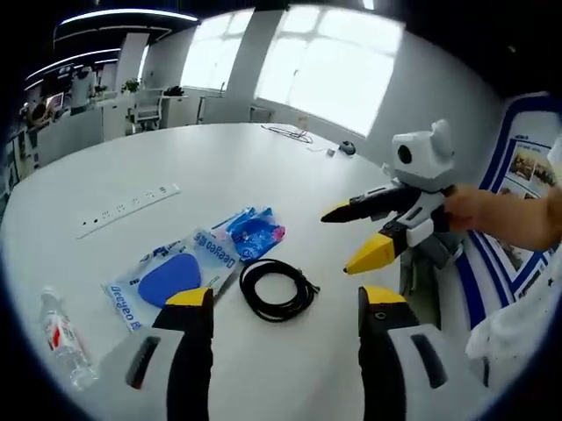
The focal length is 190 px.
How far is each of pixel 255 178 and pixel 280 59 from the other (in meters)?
2.51

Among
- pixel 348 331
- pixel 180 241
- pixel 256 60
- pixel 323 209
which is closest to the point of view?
pixel 348 331

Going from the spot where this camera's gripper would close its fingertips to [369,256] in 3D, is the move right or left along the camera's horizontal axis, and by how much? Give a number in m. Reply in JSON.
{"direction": "right", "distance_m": 0.075}

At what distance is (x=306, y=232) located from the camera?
16.77 inches

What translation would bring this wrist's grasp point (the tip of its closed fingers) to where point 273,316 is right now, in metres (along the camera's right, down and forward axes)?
(-0.015, 0.104, 0.111)

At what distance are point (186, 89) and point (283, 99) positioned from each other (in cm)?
231.7

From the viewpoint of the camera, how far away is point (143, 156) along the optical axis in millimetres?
489

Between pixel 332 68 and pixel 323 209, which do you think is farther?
pixel 332 68

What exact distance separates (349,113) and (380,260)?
2283 mm

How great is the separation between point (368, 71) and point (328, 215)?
234.1 centimetres

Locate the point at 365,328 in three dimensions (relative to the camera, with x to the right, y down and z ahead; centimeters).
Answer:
(3.8, 5.7, 6.9)

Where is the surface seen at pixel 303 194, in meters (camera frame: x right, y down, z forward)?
(0.056, -0.048, 0.585)

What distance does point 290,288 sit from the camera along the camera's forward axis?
28.8cm

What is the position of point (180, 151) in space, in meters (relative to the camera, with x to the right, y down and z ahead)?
(-0.398, -0.219, 0.592)

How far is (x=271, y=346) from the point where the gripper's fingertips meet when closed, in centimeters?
15.6

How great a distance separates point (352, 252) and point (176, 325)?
16.38 inches

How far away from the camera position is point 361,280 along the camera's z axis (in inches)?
13.63

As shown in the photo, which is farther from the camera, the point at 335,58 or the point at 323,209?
the point at 335,58

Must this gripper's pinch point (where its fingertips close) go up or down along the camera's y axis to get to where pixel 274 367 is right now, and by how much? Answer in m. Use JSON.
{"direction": "down", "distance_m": 0.154}

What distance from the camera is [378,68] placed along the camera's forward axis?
59.67 inches

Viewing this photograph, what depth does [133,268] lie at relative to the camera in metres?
0.21

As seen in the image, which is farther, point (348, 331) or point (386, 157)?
point (386, 157)

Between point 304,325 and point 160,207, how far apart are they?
0.37 metres

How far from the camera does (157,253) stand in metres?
0.25

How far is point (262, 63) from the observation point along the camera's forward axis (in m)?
2.09

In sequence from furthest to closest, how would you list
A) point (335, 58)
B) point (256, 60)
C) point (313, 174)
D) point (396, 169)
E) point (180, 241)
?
1. point (256, 60)
2. point (335, 58)
3. point (313, 174)
4. point (180, 241)
5. point (396, 169)

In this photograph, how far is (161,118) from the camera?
2314 millimetres
